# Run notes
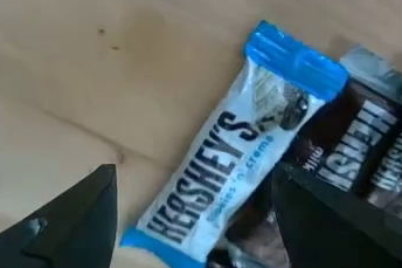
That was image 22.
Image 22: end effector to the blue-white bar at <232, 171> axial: 1.3 centimeters
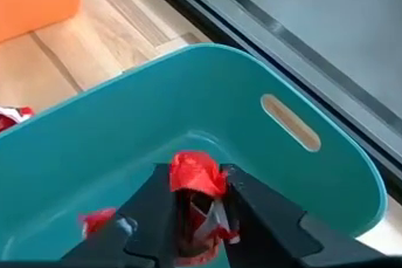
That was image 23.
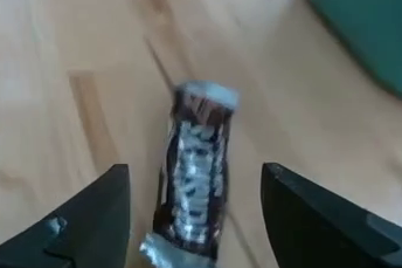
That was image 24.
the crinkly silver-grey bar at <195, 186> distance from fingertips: 2.4 centimeters
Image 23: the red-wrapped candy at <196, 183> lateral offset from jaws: left: 0.4 centimeters
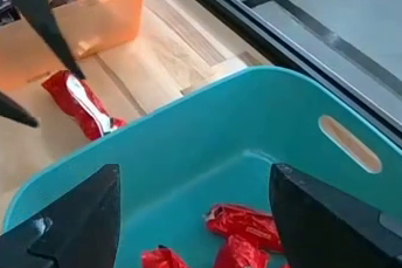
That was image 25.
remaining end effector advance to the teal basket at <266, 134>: 16.7 centimeters
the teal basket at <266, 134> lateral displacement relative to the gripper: right: 6.1 centimeters
